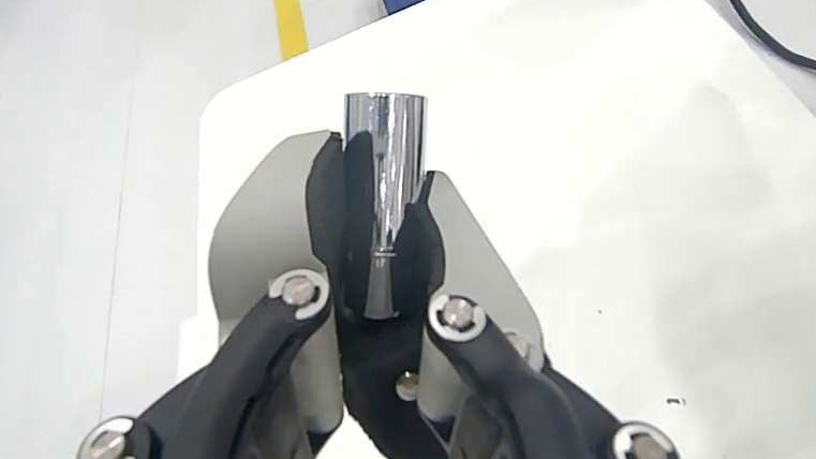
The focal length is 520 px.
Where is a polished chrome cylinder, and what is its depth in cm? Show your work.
Position in the image: (385, 129)
Edges: (381, 318), (385, 94)
Span in pixels = √((385 − 381)² + (318 − 94)²) = 224 px
True span ≈ 5.0 cm
Depth = focal length × true span ÷ span in pixels = 520 × 5.0 ÷ 224 = 11.6 cm
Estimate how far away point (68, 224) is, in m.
1.627
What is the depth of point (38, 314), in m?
1.469
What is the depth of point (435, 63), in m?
0.601
